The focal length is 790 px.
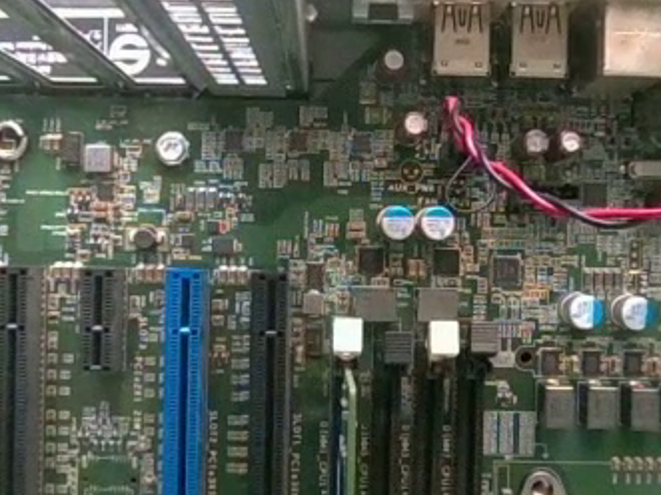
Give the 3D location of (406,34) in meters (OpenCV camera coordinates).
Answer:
(0.018, -0.051, 0.190)

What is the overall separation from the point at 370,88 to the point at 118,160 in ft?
0.213

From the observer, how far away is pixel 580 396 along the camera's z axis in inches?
7.63

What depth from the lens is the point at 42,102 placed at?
19.5 cm

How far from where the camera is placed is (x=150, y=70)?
189 mm

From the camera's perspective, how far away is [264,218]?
0.642 feet

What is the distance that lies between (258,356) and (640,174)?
103mm

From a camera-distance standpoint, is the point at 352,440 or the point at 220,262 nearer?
the point at 352,440

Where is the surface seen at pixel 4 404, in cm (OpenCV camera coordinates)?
(-7.9, 3.8, 19.1)

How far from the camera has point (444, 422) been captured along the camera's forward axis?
193mm

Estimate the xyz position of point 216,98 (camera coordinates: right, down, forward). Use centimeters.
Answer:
(-2.8, -3.7, 19.6)

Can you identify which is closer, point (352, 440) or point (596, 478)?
point (352, 440)

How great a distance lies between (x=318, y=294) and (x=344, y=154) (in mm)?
35

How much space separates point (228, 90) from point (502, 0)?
0.220ft

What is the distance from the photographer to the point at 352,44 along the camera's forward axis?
0.622 ft

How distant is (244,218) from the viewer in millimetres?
196

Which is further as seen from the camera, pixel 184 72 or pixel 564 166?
pixel 564 166

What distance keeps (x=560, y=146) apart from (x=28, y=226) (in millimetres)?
131

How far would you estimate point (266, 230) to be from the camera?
0.641ft

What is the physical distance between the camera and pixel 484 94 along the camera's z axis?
0.194m

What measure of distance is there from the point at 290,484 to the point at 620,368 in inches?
3.41
